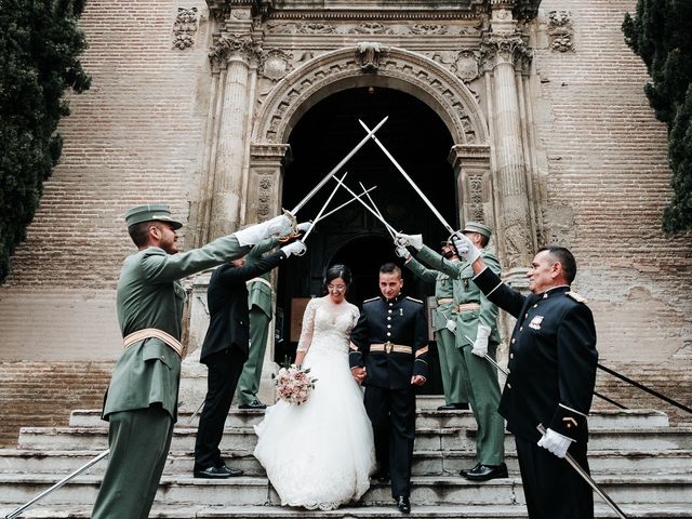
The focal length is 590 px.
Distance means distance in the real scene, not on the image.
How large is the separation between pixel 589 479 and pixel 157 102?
992 centimetres

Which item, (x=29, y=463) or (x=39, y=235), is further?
(x=39, y=235)

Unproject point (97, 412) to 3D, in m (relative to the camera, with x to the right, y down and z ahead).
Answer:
(-2.91, 1.80, 6.91)

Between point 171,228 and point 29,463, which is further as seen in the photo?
point 29,463

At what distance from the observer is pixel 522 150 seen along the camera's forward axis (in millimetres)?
9977

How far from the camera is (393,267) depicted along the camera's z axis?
16.2 feet

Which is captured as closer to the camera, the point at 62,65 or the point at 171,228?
the point at 171,228

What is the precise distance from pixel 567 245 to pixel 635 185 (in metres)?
1.70

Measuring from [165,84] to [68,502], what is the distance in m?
8.09

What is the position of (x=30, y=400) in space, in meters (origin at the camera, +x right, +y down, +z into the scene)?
(-4.88, 2.19, 9.12)

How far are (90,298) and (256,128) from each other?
401cm

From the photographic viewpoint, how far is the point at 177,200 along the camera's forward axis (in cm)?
1018

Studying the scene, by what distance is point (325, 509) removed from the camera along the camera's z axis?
4.27 metres

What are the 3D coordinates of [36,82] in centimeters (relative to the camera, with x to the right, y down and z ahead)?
(-455, -260, 865)

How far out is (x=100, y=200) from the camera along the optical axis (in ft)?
33.6

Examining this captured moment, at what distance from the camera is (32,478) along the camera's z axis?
202 inches

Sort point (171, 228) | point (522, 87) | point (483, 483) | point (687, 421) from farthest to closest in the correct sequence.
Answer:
point (522, 87)
point (687, 421)
point (483, 483)
point (171, 228)

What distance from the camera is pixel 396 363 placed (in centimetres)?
471

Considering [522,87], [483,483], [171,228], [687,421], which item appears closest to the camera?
[171,228]

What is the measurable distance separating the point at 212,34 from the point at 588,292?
8.13 m

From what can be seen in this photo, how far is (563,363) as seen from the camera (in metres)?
3.15

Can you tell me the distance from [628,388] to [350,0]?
8235 millimetres

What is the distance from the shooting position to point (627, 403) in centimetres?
909
